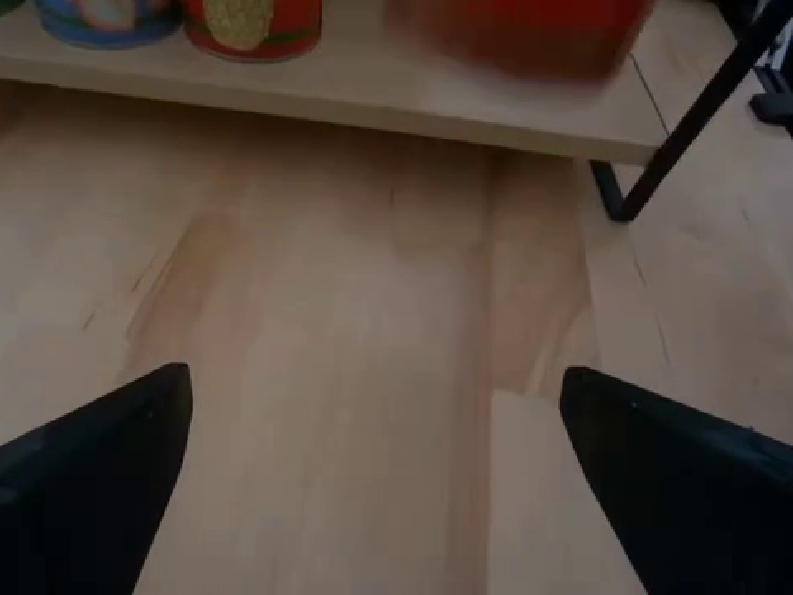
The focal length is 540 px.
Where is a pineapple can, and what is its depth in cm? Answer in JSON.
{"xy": [245, 30], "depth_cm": 24.5}
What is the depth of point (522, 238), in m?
0.26
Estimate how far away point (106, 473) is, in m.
0.07
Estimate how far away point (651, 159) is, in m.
0.25
